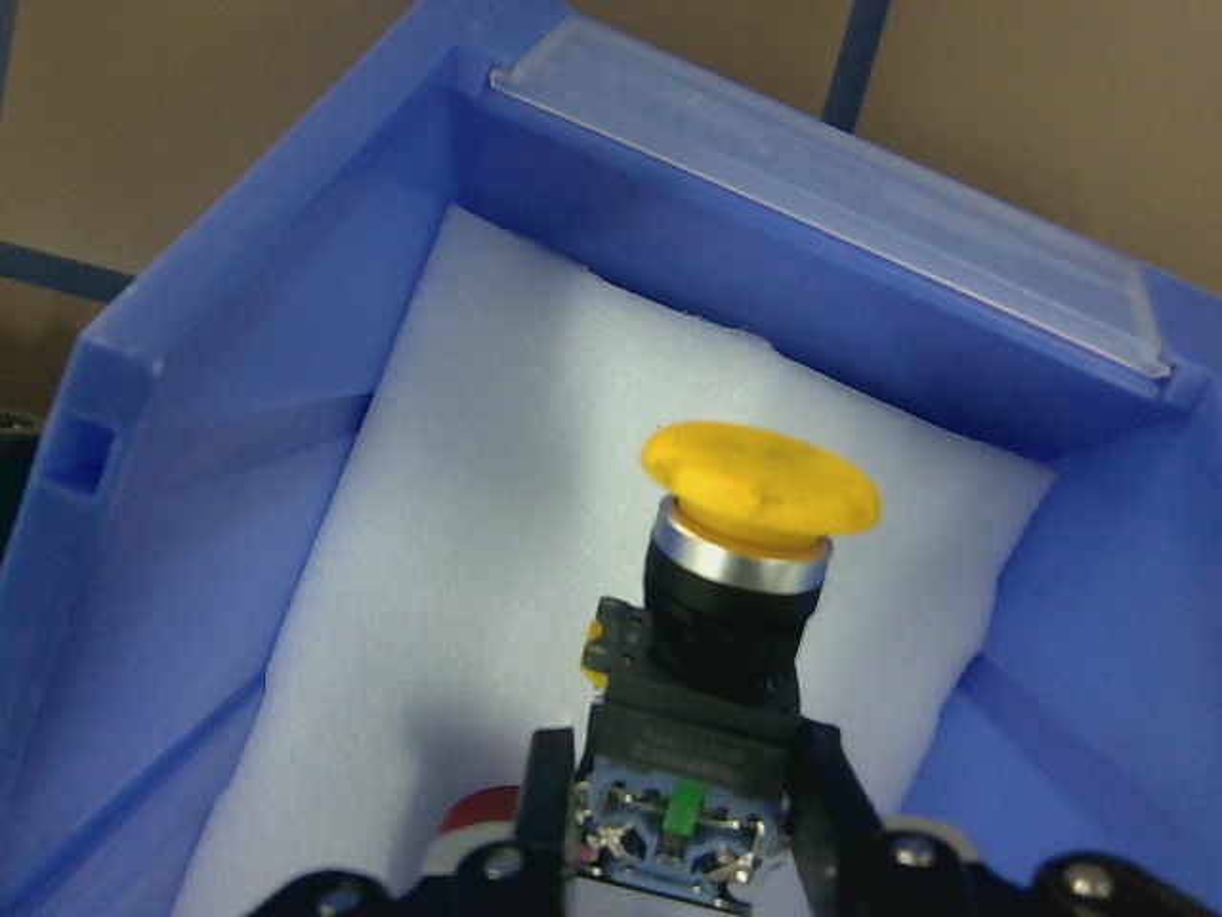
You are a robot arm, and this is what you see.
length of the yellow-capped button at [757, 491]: 4 centimetres
